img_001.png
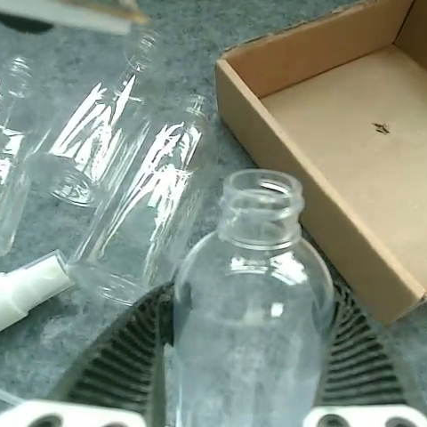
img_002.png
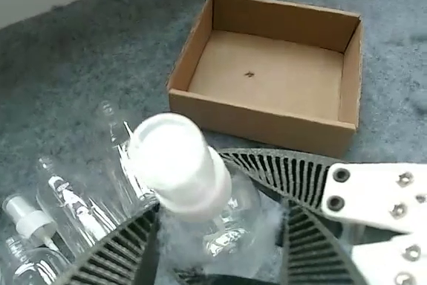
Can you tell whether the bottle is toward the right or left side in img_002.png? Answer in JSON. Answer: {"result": "left"}
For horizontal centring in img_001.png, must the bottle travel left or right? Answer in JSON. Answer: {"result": "right"}
